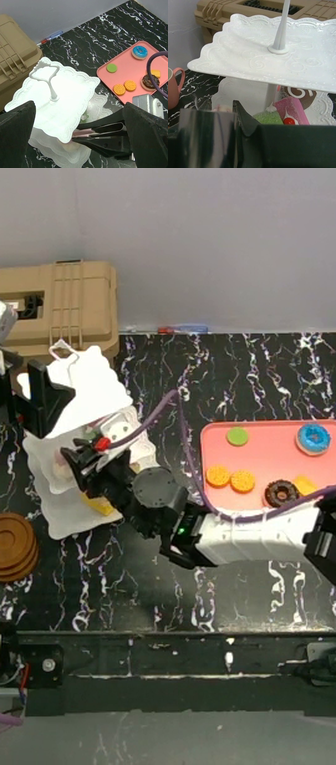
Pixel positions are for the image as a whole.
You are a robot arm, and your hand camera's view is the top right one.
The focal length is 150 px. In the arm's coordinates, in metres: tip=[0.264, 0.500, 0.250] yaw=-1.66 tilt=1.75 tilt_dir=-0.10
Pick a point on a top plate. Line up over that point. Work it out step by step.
Top plate: pixel (291, 59)
Spot straight below the gripper: (221, 103)
Gap right in the image: about 0.070 m
Gap up in the image: about 0.024 m
Image right, in the arm's axes = (cos(yaw), sin(yaw)) = (cos(-1.66), sin(-1.66)) = (-0.089, -0.996)
Image up, in the arm's axes = (-sin(yaw), cos(yaw)) = (0.996, -0.089)
Move = gap right * image right + gap up * image up = 0.070 * (-0.089, -0.996) + 0.024 * (0.996, -0.089) = (0.018, -0.072) m
Goal = tip + move = (0.264, 0.500) + (0.018, -0.072) = (0.282, 0.428) m
Distance to move = sqrt(0.018^2 + (-0.072)^2) = 0.074 m
Lined up before the move (within 0.02 m)? 0.074 >= 0.02, so no
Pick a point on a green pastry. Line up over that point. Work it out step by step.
Green pastry: pixel (268, 118)
Spot straight below the gripper: (221, 103)
Gap right in the image: about 0.052 m
Gap up in the image: about 0.014 m (measured parallel to the ground, though from here the point appears below the landing spot)
Image right, in the arm's axes = (cos(yaw), sin(yaw)) = (cos(-1.66), sin(-1.66)) = (-0.089, -0.996)
Image up, in the arm's axes = (-sin(yaw), cos(yaw)) = (0.996, -0.089)
Move = gap right * image right + gap up * image up = 0.052 * (-0.089, -0.996) + 0.014 * (0.996, -0.089) = (0.009, -0.053) m
Goal = tip + move = (0.264, 0.500) + (0.009, -0.053) = (0.273, 0.447) m
Distance to move = sqrt(0.009^2 + (-0.053)^2) = 0.054 m
Lined up before the move (within 0.02 m)? 0.054 >= 0.02, so no
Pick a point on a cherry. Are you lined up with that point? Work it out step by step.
Cherry: pixel (289, 121)
Spot straight below the gripper: (221, 103)
Gap right in the image: about 0.076 m
Gap up in the image: about 0.007 m (measured parallel to the ground, though from here the point appears below the landing spot)
Image right, in the arm's axes = (cos(yaw), sin(yaw)) = (cos(-1.66), sin(-1.66)) = (-0.089, -0.996)
Image up, in the arm's axes = (-sin(yaw), cos(yaw)) = (0.996, -0.089)
Move = gap right * image right + gap up * image up = 0.076 * (-0.089, -0.996) + 0.007 * (0.996, -0.089) = (0.000, -0.076) m
Goal = tip + move = (0.264, 0.500) + (0.000, -0.076) = (0.264, 0.424) m
Distance to move = sqrt(0.000^2 + (-0.076)^2) = 0.076 m
Lined up (within 0.02 m)? 0.076 >= 0.02, so no
